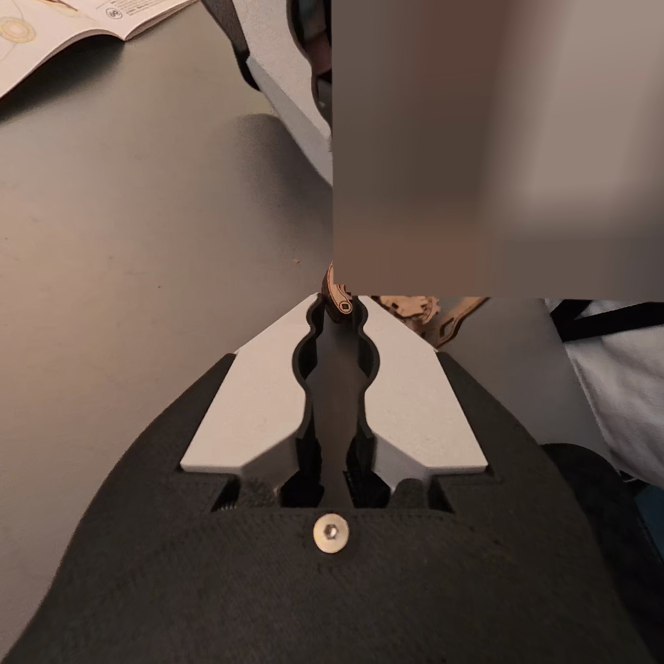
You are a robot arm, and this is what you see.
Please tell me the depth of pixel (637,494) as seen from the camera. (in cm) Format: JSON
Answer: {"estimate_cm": 37.0}
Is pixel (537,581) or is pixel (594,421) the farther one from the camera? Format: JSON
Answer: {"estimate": "pixel (594,421)"}
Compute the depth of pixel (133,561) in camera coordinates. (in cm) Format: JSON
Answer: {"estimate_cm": 5.3}
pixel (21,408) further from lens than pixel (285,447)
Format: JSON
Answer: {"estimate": true}
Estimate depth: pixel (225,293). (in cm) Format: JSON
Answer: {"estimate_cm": 15.8}
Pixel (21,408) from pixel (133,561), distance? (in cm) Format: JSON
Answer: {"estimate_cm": 10.3}
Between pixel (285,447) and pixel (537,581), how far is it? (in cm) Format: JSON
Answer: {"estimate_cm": 4.9}
